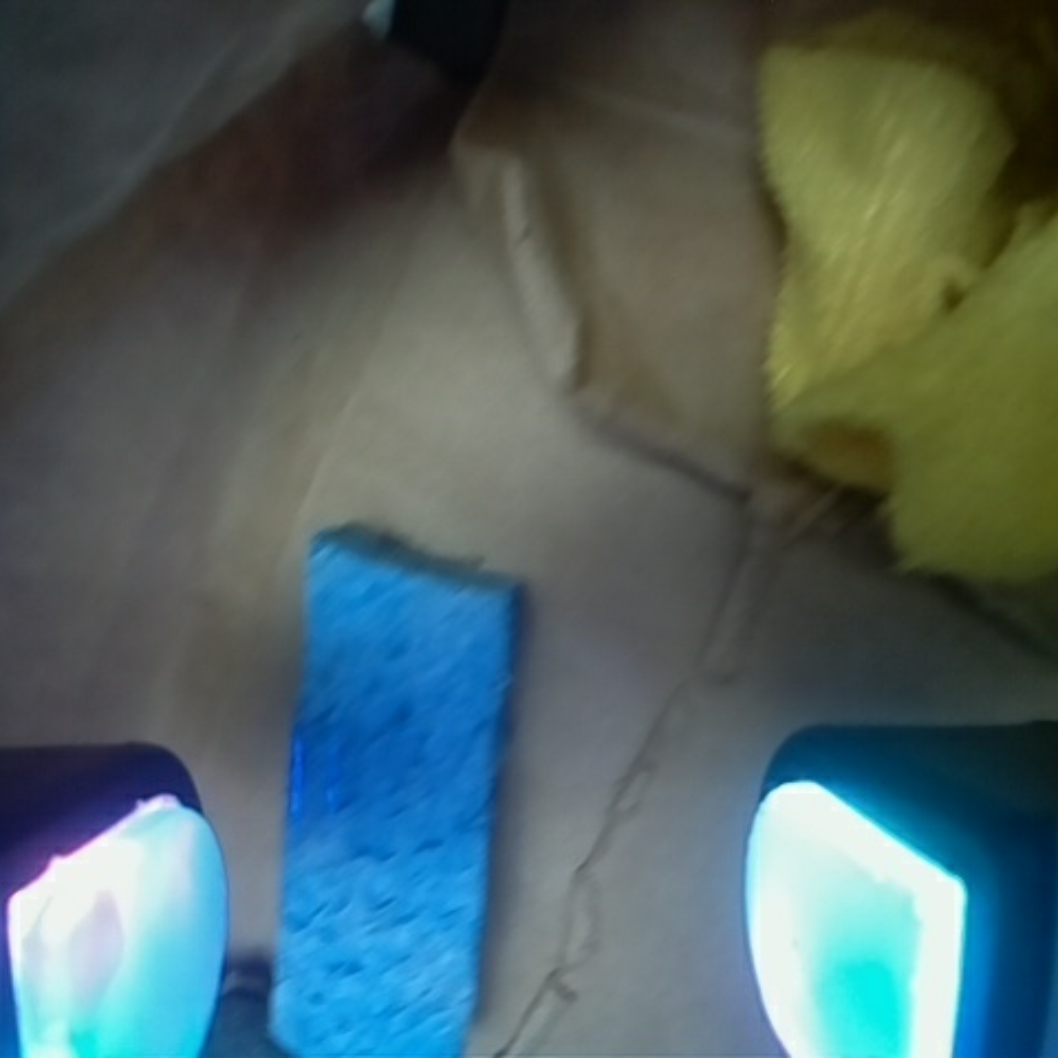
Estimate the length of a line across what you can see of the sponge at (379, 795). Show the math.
Real size ~ 2.6 cm
Endpoints: (287, 787), (495, 805)
Size in pixels = sqrt((495 - 287)**2 + (805 - 787)**2) = 209 px
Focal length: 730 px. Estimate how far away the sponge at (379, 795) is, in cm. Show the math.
Depth = focal length * real size / size in pixels = 730 * 2.6 / 209 = 9.1 cm
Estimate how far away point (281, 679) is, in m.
0.114
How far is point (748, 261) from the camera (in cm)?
10.1
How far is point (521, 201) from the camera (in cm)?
8.1
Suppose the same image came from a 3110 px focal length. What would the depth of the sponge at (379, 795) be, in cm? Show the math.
Depth = focal length * real size / size in pixels = 3110 * 2.6 / 209 = 38.7 cm
